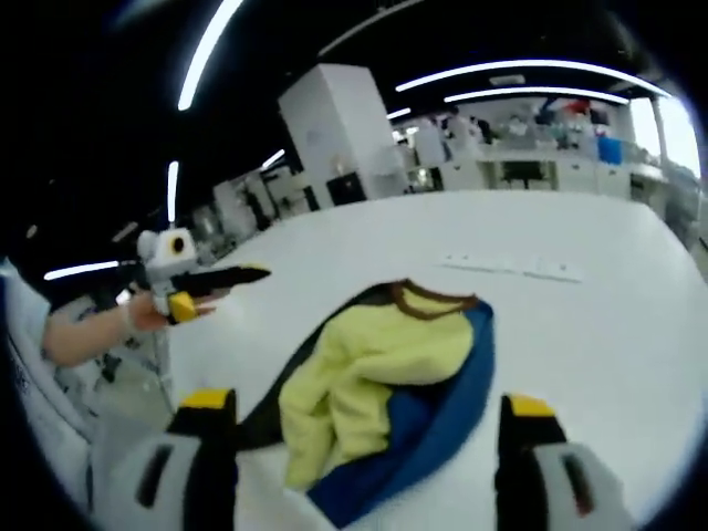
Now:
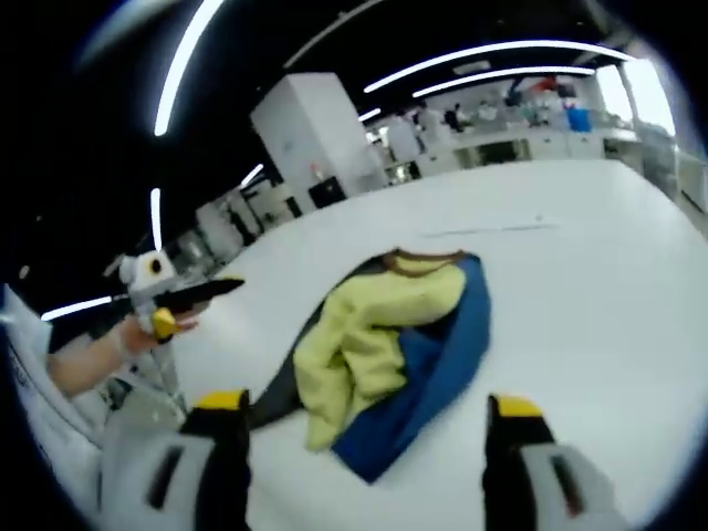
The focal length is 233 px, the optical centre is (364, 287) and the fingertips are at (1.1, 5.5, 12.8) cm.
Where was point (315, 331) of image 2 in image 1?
[305, 366]
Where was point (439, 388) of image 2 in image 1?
[421, 460]
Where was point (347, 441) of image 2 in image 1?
[322, 491]
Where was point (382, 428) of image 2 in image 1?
[357, 486]
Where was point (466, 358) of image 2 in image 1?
[455, 430]
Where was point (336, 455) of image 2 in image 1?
[311, 500]
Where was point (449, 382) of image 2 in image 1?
[434, 452]
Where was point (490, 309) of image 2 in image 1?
[493, 370]
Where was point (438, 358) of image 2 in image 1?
[427, 427]
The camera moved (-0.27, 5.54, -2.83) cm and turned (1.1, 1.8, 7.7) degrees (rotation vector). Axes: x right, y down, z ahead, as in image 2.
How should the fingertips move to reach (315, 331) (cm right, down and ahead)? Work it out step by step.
Same point in image 1: (305, 366)
Lens distortion: too large to triangulate
Depth ≈ 28.6 cm
Right of the camera ≈ -6.1 cm
Down from the camera ≈ 5.6 cm
Offset = (right, down, depth) - fingertips = (-6.1, 5.6, 28.6) - (1.1, 5.5, 12.8) = (-7.2, 0.1, 15.8) cm
Would the fingertips close on that exact spot? no
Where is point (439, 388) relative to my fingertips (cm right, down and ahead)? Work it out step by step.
Same point in image 1: (421, 460)
Lens distortion: too large to triangulate
Depth ≈ 17.7 cm
Right of the camera ≈ 6.4 cm
Down from the camera ≈ 8.7 cm
Offset = (right, down, depth) - fingertips = (6.4, 8.7, 17.7) - (1.1, 5.5, 12.8) = (5.3, 3.2, 4.9) cm
Would the fingertips close on that exact spot? no
